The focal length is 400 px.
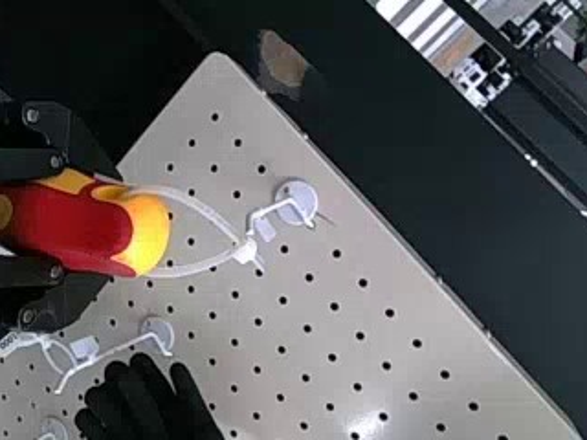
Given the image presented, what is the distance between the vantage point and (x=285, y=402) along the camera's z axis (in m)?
0.324

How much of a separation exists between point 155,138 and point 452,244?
0.255 metres

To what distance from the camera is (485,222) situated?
0.963ft

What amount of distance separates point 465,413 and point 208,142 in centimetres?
28.2

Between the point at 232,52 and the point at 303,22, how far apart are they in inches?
2.60

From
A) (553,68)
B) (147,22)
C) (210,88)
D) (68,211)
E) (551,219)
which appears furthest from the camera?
(553,68)

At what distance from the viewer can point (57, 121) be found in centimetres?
11.7

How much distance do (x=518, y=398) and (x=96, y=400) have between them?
29.5 centimetres

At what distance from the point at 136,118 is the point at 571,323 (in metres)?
0.391

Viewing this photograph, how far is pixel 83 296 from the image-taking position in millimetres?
128

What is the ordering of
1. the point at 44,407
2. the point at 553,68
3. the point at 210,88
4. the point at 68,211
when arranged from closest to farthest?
the point at 68,211, the point at 210,88, the point at 44,407, the point at 553,68

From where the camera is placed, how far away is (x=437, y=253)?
1.005 feet

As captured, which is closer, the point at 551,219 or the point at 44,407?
the point at 551,219

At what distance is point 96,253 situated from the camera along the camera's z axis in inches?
4.52

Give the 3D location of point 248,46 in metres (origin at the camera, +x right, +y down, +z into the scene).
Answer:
(-0.038, -0.148, 0.335)

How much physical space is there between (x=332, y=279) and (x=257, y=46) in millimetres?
203

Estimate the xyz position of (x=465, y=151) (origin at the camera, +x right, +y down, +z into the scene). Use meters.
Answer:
(0.125, -0.050, 0.293)

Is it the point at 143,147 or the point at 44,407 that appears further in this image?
the point at 44,407

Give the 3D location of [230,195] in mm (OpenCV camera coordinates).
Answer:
(-51, -20, 319)

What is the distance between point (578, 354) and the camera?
283 millimetres

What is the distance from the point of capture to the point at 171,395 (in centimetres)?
27.6

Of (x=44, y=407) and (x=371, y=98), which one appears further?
(x=44, y=407)

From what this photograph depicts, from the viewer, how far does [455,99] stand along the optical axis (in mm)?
291
